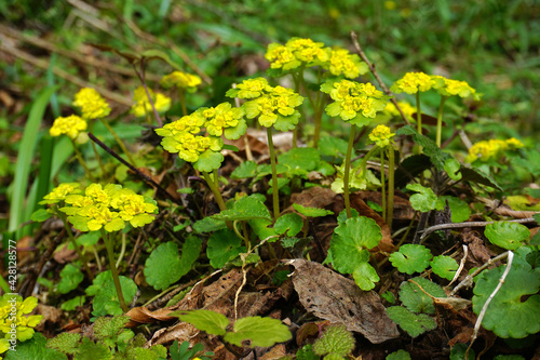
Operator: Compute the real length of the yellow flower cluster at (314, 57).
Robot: Approx. 0.051 m
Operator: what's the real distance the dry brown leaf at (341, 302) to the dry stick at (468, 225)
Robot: Approx. 0.072 m
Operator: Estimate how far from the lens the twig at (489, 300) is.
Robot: Approx. 0.205 m
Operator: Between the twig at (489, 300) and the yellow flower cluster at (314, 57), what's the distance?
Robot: Approx. 0.140 m
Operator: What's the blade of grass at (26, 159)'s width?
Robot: Approx. 0.011 m
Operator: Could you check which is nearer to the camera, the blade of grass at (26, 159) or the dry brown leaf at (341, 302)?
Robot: The dry brown leaf
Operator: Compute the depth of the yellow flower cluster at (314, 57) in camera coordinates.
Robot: Approx. 0.267 m
